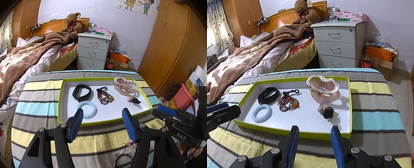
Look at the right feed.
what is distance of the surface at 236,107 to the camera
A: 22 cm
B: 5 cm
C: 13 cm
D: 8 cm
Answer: C
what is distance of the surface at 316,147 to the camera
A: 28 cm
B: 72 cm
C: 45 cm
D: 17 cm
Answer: D
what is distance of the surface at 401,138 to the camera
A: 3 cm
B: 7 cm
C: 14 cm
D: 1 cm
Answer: C
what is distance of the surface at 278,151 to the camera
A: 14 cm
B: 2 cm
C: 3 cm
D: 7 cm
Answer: D
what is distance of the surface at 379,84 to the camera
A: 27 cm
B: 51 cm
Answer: A
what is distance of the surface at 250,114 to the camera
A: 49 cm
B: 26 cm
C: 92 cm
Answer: B
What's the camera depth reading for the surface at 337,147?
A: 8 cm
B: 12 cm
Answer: A
